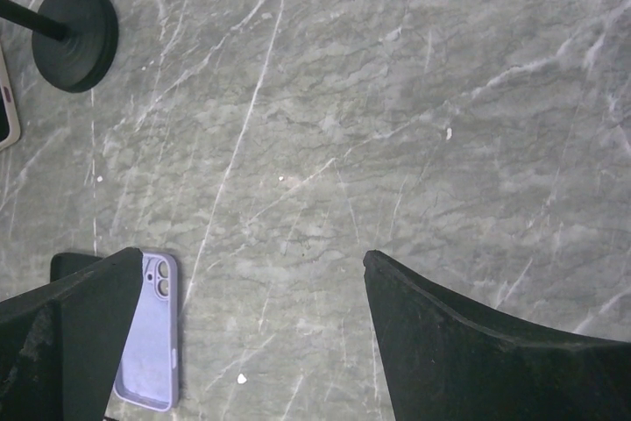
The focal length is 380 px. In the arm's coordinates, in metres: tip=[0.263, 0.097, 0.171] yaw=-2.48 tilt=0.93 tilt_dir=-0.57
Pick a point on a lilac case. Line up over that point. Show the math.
Lilac case: pixel (146, 379)
Spot straight below the gripper: (344, 229)
Offset right in the picture ≈ -0.197 m
Offset up in the picture ≈ -0.155 m
Picture right, in the arm's axes = (cos(yaw), sin(yaw)) = (cos(-2.48), sin(-2.48)) = (-0.789, -0.614)
Picture up, in the arm's axes = (-sin(yaw), cos(yaw)) = (0.614, -0.789)
Move = offset right · picture right + offset up · picture up = -0.197 · (-0.789, -0.614) + (-0.155) · (0.614, -0.789) = (0.060, 0.243) m
Target = tip + move = (0.263, 0.097) + (0.060, 0.243) = (0.323, 0.340) m
Distance to move = √(0.060² + 0.243²) = 0.250 m
Lined up to begin with (within 0.02 m)? 0.250 ≥ 0.02, so no
